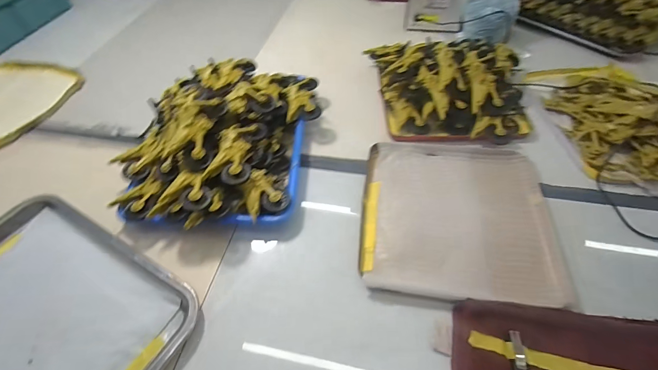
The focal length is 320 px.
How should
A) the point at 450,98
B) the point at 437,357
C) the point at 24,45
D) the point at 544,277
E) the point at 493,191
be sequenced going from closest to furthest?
the point at 437,357
the point at 544,277
the point at 493,191
the point at 450,98
the point at 24,45

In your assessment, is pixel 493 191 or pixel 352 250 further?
pixel 493 191

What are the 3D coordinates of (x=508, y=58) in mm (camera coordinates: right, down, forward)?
(333, -235, 586)

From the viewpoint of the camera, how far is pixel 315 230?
43.5 cm

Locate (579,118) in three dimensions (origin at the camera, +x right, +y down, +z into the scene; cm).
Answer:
(40.9, -10.9, 51.7)

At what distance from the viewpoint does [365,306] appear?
370 millimetres

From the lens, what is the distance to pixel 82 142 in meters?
0.70

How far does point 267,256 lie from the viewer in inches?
16.44

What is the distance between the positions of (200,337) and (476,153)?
1.514ft

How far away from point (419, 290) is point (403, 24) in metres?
0.65

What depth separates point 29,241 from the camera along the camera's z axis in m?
0.43

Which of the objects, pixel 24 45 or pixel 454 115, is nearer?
pixel 454 115

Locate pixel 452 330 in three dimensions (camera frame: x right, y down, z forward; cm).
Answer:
(13.6, 16.0, 34.7)

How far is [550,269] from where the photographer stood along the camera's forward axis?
1.261ft

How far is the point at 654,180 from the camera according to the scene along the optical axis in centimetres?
43.4

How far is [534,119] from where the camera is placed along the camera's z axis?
540 mm

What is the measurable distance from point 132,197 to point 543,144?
0.64 metres

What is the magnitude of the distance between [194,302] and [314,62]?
53.8 cm

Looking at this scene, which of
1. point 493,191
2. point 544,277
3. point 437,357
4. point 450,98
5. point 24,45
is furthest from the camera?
point 24,45

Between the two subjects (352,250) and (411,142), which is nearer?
(352,250)

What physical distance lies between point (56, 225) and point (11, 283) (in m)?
0.09

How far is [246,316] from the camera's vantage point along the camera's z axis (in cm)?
36.8

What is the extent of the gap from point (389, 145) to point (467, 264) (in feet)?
0.72
